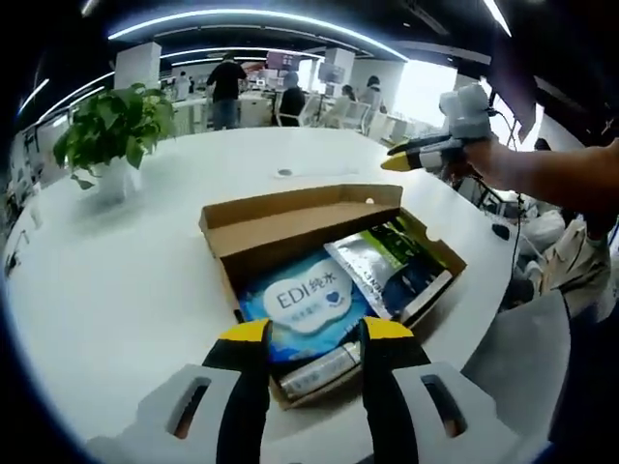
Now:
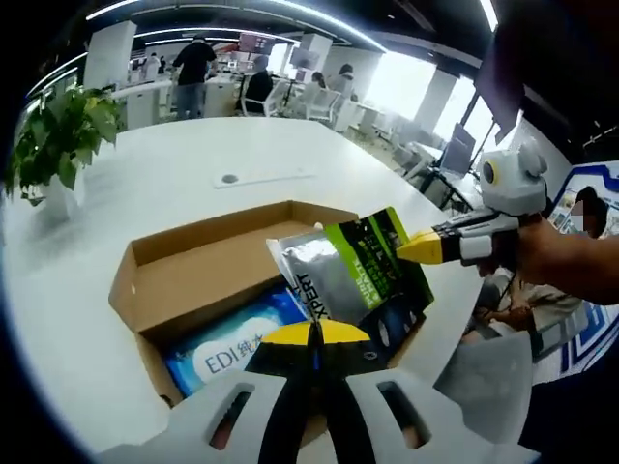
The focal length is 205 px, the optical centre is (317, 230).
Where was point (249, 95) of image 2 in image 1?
[283, 110]
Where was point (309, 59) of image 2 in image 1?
[336, 73]
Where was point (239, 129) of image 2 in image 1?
[281, 135]
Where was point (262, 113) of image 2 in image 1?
[297, 127]
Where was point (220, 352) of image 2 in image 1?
[291, 288]
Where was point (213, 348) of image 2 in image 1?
[284, 286]
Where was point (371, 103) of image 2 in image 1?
[400, 114]
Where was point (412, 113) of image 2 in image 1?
[440, 121]
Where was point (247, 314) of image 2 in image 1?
[316, 257]
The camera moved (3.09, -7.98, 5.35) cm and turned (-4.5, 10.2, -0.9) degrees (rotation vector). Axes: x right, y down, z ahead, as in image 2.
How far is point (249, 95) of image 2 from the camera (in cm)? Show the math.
Match in image 1: (283, 110)
Lens distortion: too large to triangulate
Estimated depth: about 203.5 cm
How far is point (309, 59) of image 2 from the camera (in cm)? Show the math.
Match in image 1: (336, 73)
Lens distortion: too large to triangulate
Estimated depth: about 271.4 cm
